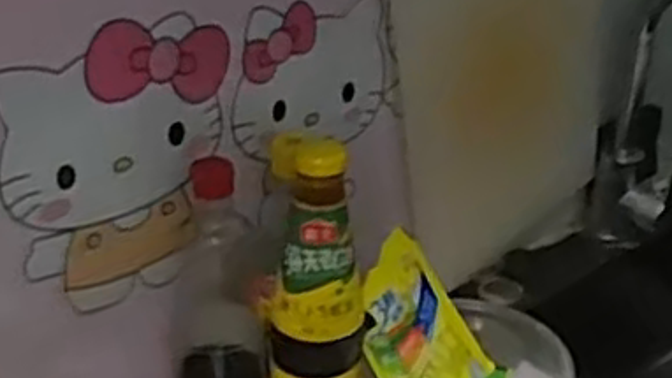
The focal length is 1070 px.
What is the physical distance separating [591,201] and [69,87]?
609 millimetres

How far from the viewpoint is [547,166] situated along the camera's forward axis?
106.5 centimetres

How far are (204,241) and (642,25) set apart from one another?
0.489 metres

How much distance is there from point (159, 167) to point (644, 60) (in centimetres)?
52.3

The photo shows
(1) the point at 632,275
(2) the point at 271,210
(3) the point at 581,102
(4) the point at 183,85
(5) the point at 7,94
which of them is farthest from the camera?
(1) the point at 632,275

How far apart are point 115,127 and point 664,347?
81.4cm

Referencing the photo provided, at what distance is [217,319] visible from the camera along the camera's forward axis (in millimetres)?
819

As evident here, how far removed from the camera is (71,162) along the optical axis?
0.717 meters

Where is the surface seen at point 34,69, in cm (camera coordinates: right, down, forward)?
(-18.4, -7.4, 67.5)

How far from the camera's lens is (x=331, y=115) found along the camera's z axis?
84.9 cm

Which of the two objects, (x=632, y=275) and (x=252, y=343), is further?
(x=632, y=275)

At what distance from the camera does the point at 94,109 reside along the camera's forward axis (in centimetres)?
71.2

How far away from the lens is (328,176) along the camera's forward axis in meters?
0.721

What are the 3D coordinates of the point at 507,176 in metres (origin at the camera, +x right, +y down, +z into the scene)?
(0.166, -0.012, 1.028)

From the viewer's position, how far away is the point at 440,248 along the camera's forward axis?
39.59 inches

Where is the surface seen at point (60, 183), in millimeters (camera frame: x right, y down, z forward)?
(-179, -4, 716)

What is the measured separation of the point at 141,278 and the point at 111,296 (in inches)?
0.95

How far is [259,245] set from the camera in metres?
0.845

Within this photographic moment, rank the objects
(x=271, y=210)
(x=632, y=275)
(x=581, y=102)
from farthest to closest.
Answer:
(x=632, y=275)
(x=581, y=102)
(x=271, y=210)

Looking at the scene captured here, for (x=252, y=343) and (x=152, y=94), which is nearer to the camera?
(x=152, y=94)

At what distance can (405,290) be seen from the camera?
0.844 meters

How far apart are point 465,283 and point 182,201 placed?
1.179ft

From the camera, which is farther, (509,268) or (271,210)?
(509,268)
